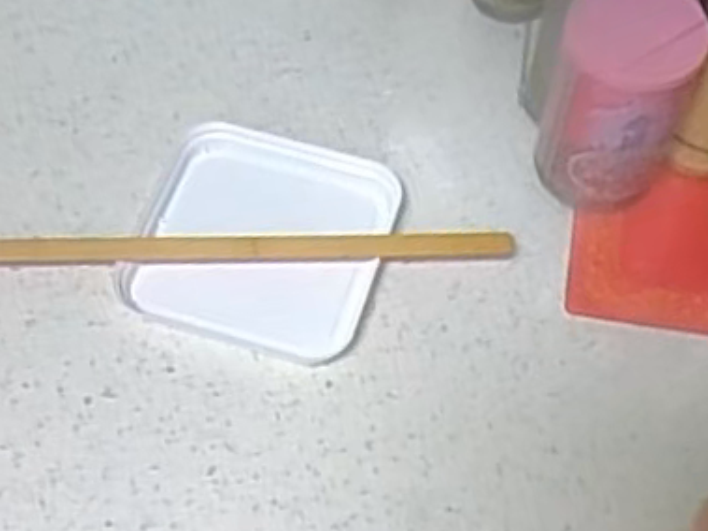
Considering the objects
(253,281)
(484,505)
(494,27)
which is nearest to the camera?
(484,505)

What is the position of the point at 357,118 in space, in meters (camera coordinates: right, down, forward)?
(0.002, -0.081, 0.646)

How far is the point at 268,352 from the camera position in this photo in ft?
1.850

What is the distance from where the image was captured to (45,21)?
680 mm

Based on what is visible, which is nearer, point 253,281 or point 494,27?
point 253,281

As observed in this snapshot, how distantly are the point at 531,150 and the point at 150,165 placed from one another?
207mm

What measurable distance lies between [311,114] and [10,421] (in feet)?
0.772

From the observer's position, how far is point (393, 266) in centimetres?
59.3

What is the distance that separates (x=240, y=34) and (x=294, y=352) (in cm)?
21.4

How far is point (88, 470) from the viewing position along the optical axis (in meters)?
0.530

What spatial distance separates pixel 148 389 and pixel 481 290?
6.89 inches

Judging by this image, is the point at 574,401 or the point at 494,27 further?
the point at 494,27

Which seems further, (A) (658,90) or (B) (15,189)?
(B) (15,189)

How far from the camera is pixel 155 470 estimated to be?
0.530 meters

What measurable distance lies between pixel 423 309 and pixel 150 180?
0.536 ft

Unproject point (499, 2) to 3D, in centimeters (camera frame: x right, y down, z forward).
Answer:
(8.4, -15.1, 67.5)

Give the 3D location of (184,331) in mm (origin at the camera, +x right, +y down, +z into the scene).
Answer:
(-85, 33, 570)

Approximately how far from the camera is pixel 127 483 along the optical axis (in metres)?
0.527

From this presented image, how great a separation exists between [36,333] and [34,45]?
0.191 meters

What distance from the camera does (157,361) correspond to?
0.561m

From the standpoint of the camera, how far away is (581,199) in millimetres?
594

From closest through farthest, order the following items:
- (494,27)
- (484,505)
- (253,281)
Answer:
(484,505), (253,281), (494,27)

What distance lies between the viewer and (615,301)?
581 mm
